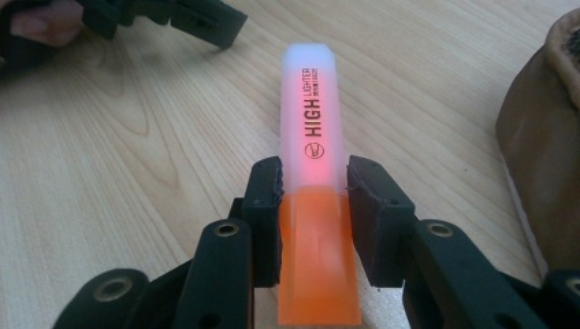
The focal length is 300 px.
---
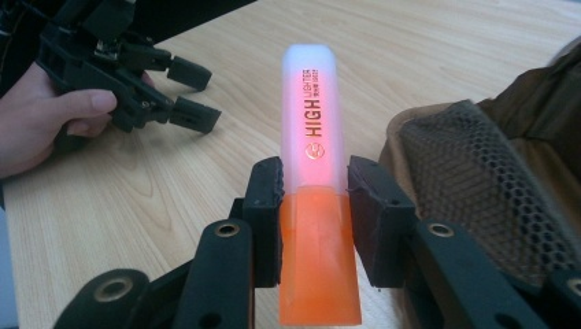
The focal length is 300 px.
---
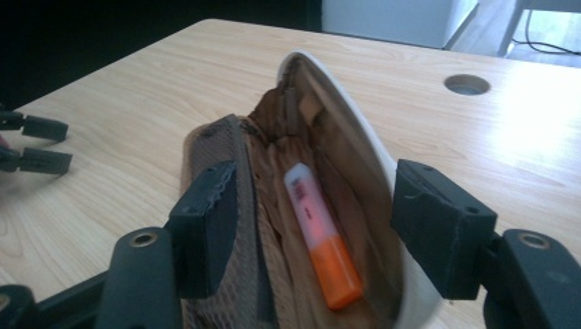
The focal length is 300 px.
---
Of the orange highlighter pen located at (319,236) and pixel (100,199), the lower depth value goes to the orange highlighter pen located at (319,236).
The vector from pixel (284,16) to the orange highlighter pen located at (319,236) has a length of 162.1cm.
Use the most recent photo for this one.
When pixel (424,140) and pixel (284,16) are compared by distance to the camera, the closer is pixel (424,140).
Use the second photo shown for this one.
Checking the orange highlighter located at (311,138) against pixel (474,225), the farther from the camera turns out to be pixel (474,225).
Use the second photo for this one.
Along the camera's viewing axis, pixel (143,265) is 19.5cm out.
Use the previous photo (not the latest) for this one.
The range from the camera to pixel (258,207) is 7.3cm.
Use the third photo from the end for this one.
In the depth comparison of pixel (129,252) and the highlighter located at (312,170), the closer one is the highlighter located at (312,170).
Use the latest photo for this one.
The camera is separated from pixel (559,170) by 24.8cm.
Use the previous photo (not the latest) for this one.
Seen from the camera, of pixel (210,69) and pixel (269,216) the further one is pixel (210,69).
